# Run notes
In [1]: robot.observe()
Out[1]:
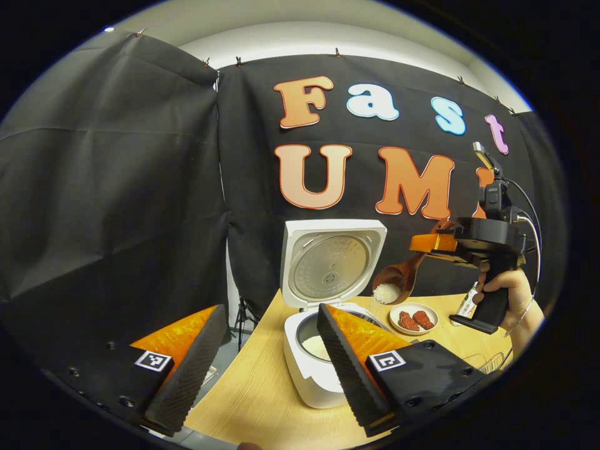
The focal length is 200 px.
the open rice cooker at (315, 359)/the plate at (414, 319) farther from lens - the plate
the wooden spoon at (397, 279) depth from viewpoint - 301 mm
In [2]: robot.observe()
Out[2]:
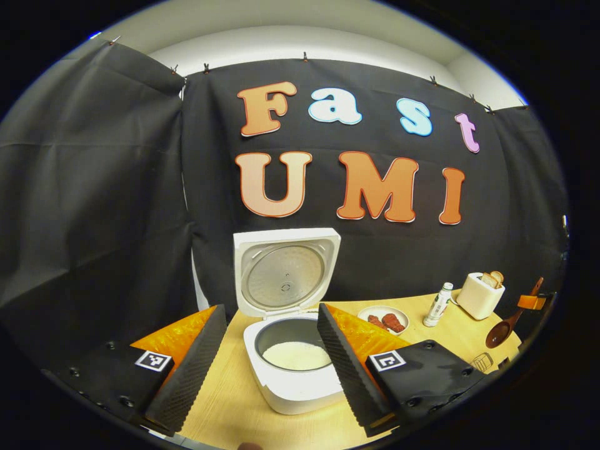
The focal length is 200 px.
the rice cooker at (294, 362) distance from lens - 408 mm
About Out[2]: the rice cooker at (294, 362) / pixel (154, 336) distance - 478 mm
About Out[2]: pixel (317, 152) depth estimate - 786 mm
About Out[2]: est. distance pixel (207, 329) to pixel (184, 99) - 1173 mm
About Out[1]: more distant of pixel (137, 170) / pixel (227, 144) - pixel (227, 144)
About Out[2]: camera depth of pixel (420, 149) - 741 mm
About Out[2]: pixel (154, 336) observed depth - 77 mm
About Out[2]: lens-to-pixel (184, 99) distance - 723 mm
